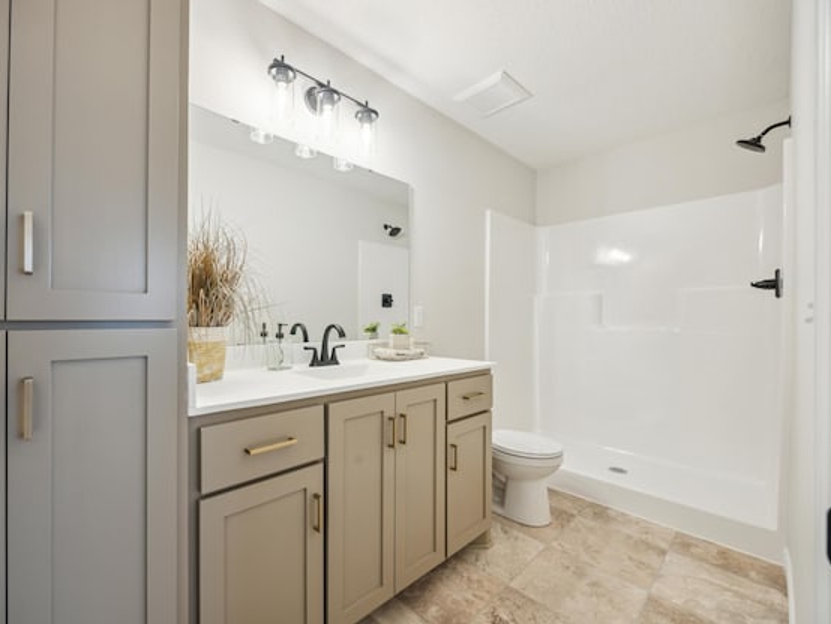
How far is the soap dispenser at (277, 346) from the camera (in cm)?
163.9
